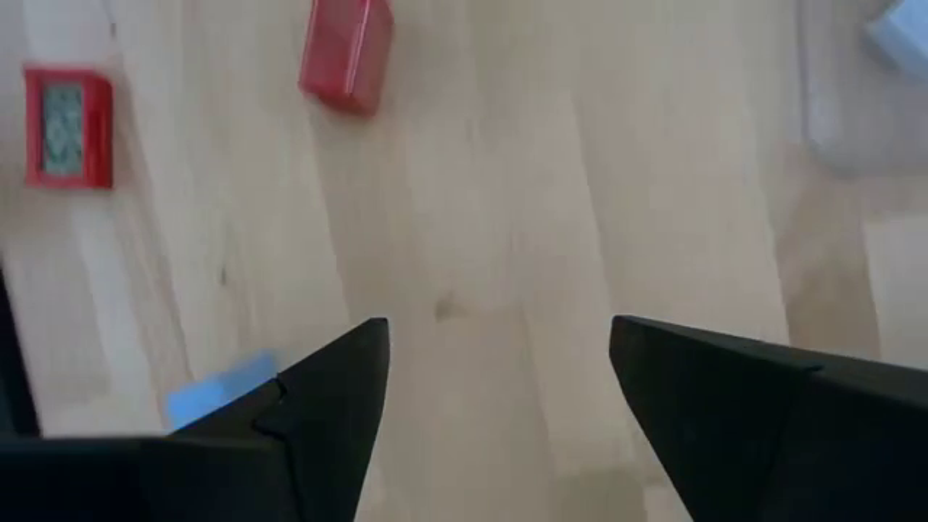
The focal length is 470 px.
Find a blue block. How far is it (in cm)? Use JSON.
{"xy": [219, 392], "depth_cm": 20.8}
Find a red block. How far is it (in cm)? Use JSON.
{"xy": [345, 51], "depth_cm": 20.9}
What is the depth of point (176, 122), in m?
0.256
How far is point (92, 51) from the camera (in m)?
0.255
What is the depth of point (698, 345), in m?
0.080
